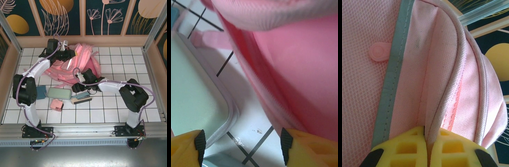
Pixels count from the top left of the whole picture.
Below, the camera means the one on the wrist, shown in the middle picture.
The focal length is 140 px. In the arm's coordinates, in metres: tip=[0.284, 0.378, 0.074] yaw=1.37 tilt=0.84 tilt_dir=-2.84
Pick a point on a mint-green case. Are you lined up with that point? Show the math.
Mint-green case: pixel (184, 90)
Spot straight below the gripper: (270, 129)
Offset right in the image ≈ -0.079 m
Offset up in the image ≈ 0.042 m
Image right, in the arm's axes = (cos(yaw), sin(yaw)) = (cos(1.37), sin(1.37)) = (0.199, 0.980)
Image up, in the arm's axes = (-sin(yaw), cos(yaw)) = (-0.980, 0.199)
Move = offset right × image right + offset up × image up = -0.079 × (0.199, 0.980) + 0.042 × (-0.980, 0.199) = (-0.057, -0.069) m
Target = tip + move = (0.284, 0.378) + (-0.057, -0.069) = (0.227, 0.309) m
Length of the move = √((-0.057)² + (-0.069)²) = 0.089 m
Lined up (within 0.02 m)? 0.089 ≥ 0.02, so no
